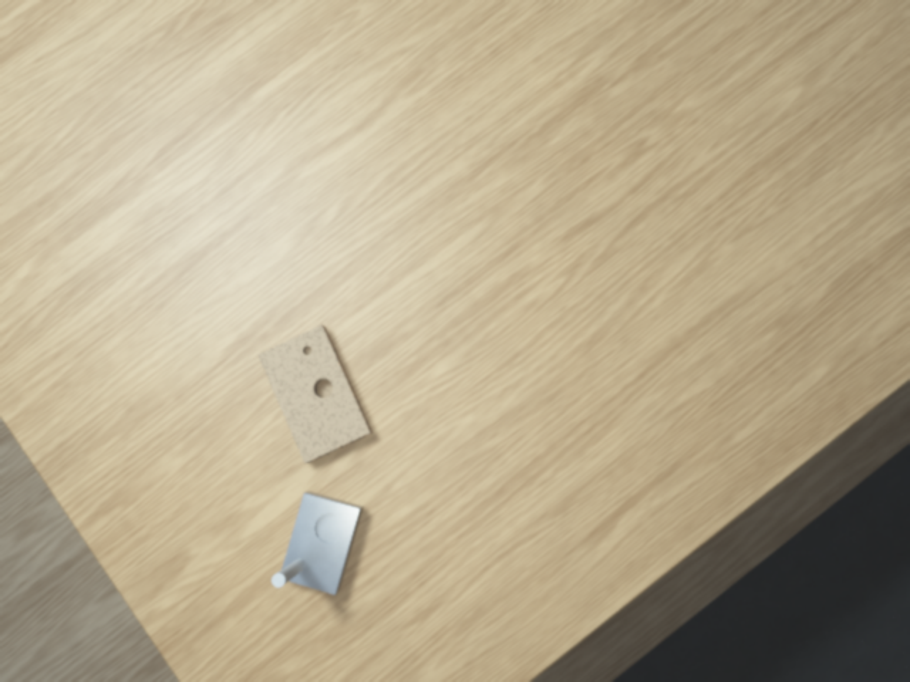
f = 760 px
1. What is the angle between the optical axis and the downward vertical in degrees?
7°
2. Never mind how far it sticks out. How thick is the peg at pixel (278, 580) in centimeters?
1 cm
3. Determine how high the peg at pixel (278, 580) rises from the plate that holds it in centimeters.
7 cm
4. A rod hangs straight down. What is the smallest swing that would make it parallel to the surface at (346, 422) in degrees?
90°
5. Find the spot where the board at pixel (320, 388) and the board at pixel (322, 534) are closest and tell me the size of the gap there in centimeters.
2 cm
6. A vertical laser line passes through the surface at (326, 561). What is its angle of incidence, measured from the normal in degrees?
0°
